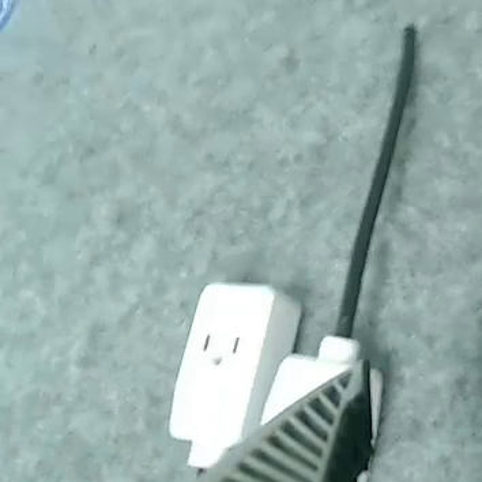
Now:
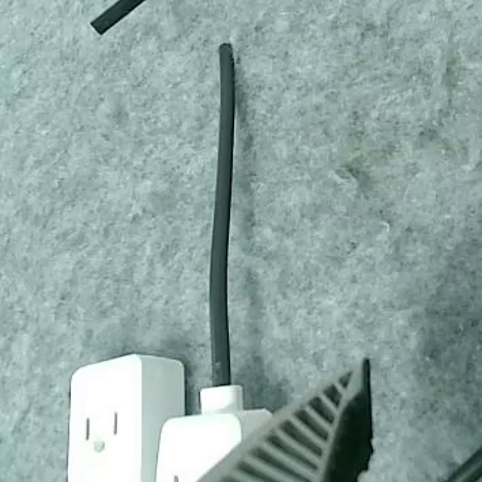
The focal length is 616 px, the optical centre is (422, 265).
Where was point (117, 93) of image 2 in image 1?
[292, 40]
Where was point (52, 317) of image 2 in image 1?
[179, 229]
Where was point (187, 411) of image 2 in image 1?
[295, 352]
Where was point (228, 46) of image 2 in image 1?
[413, 29]
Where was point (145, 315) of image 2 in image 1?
[272, 253]
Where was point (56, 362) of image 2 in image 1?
[175, 272]
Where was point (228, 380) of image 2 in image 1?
[349, 334]
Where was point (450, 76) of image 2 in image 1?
out of view
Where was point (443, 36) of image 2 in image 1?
out of view
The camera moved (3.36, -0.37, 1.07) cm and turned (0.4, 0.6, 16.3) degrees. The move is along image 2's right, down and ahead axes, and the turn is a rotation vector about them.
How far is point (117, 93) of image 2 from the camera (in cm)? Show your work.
Match in image 1: (292, 40)
Lens distortion: small
Corrected for the turn = (292, 40) rotated by (-0.4, -0.6, -16.3) degrees = (228, 91)
Parallax in x = 228 - 117 = 111 px
Pixels from centre = 228 - 422 = -194 px
Depth = (focal length * move right - pixels from centre * move ahead) / parallax = (616 * 3.36 - (-194) * 1.07) / 111 = (2069.76 - (-207.58)) / 111 = 2277.34 / 111 = 20.5 cm
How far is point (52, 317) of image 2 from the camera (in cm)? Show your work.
Match in image 1: (179, 229)
Lens distortion: small
Corrected for the turn = (179, 229) rotated by (-0.4, -0.6, -16.3) degrees = (172, 304)
Parallax in x = 172 - 52 = 120 px
Pixels from centre = 172 - 422 = -250 px
Depth = (focal length * move right - pixels from centre * move ahead) / parallax = (616 * 3.36 - (-250) * 1.07) / 120 = (2069.76 - (-267.5)) / 120 = 2337.26 / 120 = 19.5 cm
